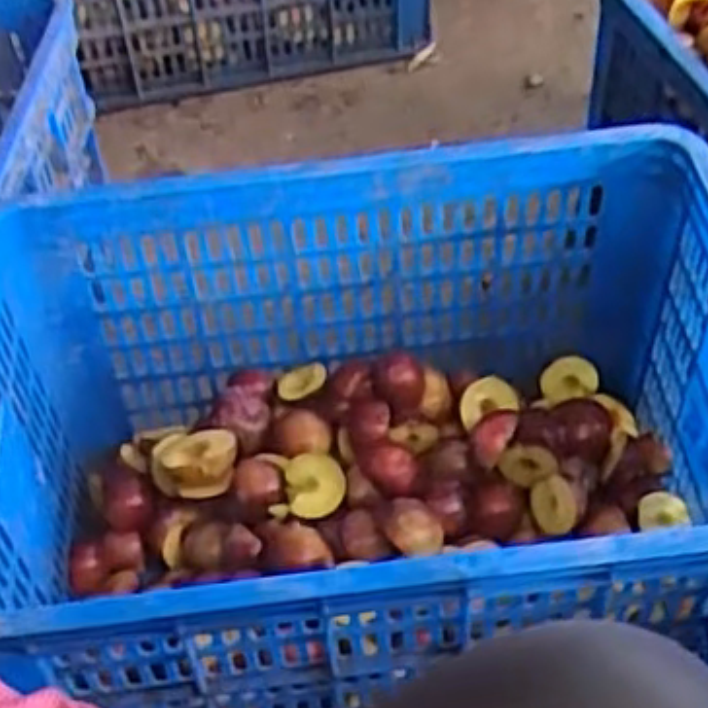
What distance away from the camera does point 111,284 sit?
89.1 centimetres

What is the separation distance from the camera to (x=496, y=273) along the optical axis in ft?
2.985

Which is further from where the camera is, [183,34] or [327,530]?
[183,34]

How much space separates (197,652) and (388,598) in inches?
5.00

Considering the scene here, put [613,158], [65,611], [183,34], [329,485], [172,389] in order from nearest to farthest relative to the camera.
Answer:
1. [65,611]
2. [613,158]
3. [329,485]
4. [172,389]
5. [183,34]

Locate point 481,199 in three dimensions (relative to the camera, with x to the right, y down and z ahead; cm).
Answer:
(9.5, -11.4, 84.7)

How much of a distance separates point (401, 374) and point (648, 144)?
10.71 inches

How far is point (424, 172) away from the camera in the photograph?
2.712ft

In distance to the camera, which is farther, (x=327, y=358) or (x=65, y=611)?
(x=327, y=358)

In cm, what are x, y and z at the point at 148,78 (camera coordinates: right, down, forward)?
(-24.9, -33.2, 139.1)

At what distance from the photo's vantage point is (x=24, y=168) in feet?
3.058

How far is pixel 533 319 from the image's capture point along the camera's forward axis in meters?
0.941

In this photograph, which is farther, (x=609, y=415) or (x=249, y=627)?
(x=609, y=415)

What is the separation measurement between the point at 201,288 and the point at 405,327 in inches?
6.98

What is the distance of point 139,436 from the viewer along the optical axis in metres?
1.013

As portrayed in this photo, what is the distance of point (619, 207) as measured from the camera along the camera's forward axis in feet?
2.792

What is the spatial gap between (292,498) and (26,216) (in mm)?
298

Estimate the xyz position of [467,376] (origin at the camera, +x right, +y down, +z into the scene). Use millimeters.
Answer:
(100, 20, 994)

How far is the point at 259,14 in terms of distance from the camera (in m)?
1.365

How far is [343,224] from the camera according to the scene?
2.844ft

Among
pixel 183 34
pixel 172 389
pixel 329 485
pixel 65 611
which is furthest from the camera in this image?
pixel 183 34

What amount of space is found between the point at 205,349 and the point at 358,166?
228mm

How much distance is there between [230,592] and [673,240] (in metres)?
0.457
